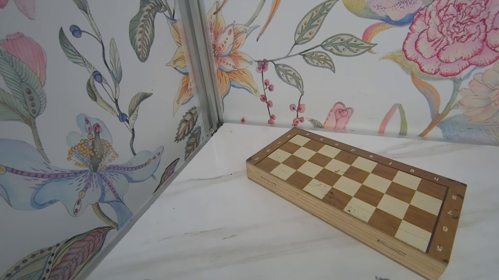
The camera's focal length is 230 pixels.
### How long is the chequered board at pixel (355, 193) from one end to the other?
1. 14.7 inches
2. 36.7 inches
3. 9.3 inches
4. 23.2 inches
3

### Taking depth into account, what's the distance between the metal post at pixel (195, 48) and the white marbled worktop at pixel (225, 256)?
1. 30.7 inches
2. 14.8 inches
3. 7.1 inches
2

